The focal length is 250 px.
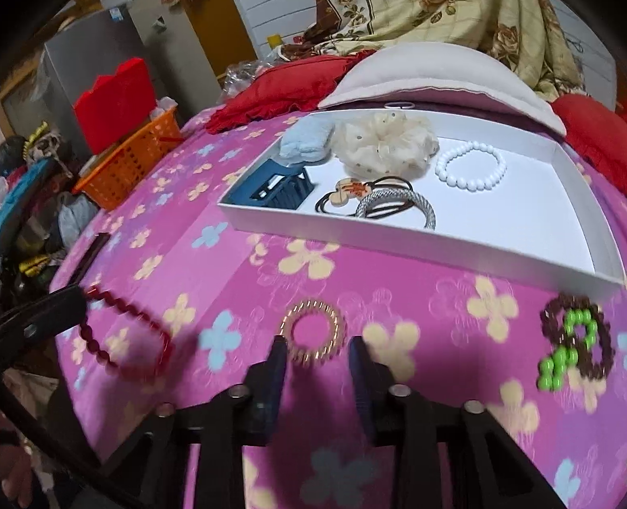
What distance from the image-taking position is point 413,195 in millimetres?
179

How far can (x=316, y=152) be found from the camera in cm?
24.7

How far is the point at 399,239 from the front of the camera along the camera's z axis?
0.15m

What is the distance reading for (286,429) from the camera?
10.7 centimetres

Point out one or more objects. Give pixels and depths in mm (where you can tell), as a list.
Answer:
- bedspread (392,285): 148 mm
- white tray (392,233): 144 mm
- red bead bracelet (126,336)
- gold coil hair tie (313,329)

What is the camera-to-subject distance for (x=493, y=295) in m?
0.12

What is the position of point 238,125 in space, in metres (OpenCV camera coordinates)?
(-0.166, -0.297, 0.491)

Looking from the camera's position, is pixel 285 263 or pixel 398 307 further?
pixel 285 263

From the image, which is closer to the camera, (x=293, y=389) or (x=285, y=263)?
(x=293, y=389)

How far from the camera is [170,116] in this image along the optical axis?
46.3 centimetres

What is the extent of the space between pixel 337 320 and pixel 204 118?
786mm

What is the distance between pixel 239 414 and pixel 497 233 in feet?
0.64

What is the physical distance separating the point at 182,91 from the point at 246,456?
6.339 ft

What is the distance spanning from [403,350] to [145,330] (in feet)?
0.69

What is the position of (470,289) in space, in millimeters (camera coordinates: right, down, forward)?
(98, 19, 131)

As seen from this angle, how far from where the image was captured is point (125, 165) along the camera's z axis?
0.41m

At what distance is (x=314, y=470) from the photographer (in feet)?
0.29

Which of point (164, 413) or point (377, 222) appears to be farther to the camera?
point (377, 222)
